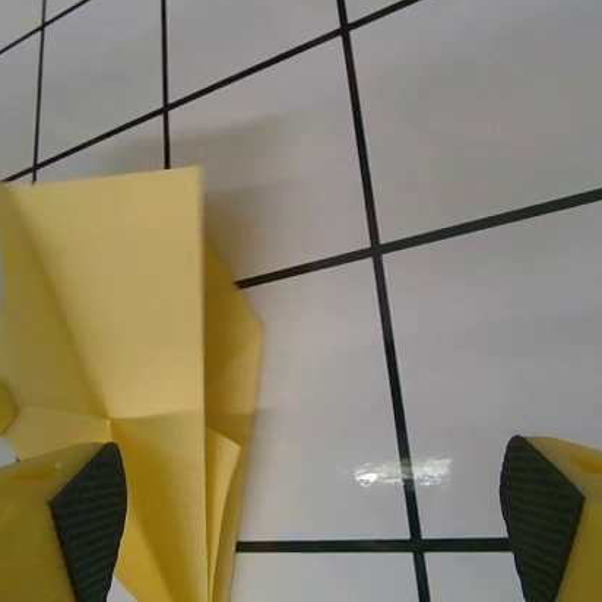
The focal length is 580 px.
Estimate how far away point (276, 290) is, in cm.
23.2
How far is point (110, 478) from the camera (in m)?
0.09
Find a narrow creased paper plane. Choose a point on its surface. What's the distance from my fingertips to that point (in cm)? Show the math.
Where the fingertips would meet: at (313, 470), depth ~ 9.3 cm
Narrow creased paper plane: at (127, 342), depth ~ 21.2 cm
Forward = object depth - fingertip depth = 21.2 - 9.3 = 11.9 cm
Right of the fingertips ~ -6.6 cm
Down from the fingertips ~ -0.3 cm
Distance = sqrt(forward**2 + right**2 + down**2) = sqrt(11.9**2 + (-6.6)**2 + (-0.3)**2) = 13.6 cm
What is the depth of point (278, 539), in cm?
20.8
